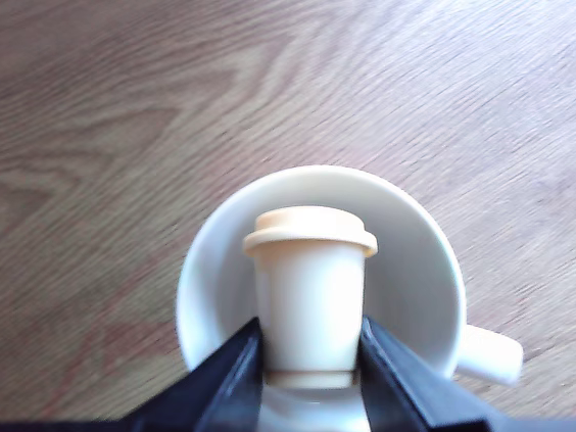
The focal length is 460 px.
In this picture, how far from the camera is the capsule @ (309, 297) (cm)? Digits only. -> 11.4
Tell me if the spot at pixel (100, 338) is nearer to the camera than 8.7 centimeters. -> Nope
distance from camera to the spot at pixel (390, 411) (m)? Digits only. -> 0.095
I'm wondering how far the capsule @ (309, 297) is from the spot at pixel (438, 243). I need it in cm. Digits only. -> 5.8
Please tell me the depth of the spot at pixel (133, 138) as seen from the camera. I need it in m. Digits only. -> 0.233
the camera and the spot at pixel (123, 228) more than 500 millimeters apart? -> Nope
